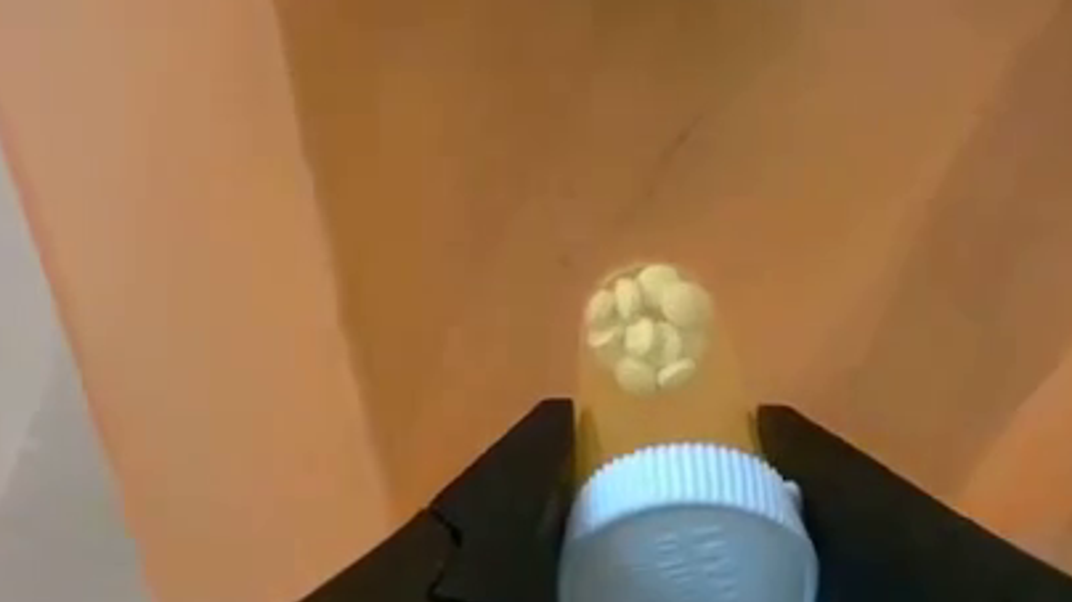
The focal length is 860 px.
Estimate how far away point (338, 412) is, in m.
0.175
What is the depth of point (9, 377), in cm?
17.5
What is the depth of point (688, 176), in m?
0.155
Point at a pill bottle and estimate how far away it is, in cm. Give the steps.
Pixel: (688, 555)
Opposite edges: (577, 482), (784, 482)
Size in the image = 784 - 577 = 207 px
Real size ≈ 2.1 cm
Depth = focal length · real size / size in the image = 860 · 2.1 / 207 = 8.7 cm
